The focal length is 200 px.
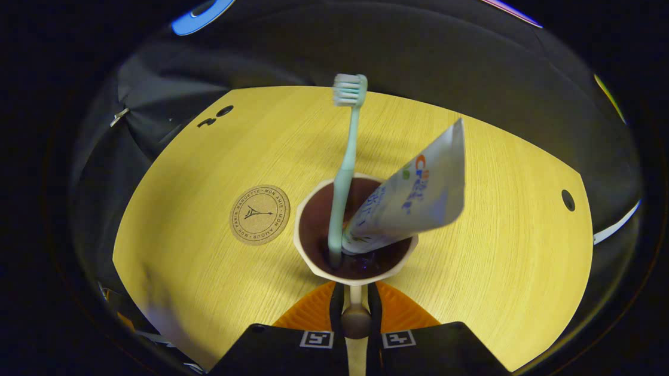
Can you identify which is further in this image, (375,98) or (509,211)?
(375,98)

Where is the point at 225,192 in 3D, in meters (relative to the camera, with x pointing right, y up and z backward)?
(-0.164, -0.006, -0.255)

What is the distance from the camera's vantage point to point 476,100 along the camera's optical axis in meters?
0.245

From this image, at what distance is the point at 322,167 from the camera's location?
26.0cm

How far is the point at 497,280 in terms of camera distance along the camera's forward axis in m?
0.132

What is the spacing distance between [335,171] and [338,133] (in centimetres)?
8.8

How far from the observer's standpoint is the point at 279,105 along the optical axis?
0.389 meters

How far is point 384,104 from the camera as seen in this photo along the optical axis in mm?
338

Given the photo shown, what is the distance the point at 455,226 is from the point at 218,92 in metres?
0.785

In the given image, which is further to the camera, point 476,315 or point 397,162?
point 397,162

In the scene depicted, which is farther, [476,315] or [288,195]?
[288,195]

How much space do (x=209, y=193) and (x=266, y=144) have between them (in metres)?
0.134

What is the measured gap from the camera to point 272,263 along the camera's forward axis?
0.606 ft

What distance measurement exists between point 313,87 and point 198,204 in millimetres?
387

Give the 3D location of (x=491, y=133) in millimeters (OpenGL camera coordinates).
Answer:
(296, 127, -264)

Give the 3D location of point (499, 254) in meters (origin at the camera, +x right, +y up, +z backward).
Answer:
(0.191, -0.087, -0.150)

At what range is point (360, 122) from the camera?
31.0 centimetres

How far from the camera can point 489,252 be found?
15.5 cm

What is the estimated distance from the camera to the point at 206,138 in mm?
367

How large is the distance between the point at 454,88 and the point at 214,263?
0.478m

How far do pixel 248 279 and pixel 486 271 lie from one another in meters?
0.266

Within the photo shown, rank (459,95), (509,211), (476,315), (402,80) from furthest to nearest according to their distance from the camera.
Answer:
(402,80), (459,95), (509,211), (476,315)

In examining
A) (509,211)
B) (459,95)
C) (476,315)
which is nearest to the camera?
(476,315)
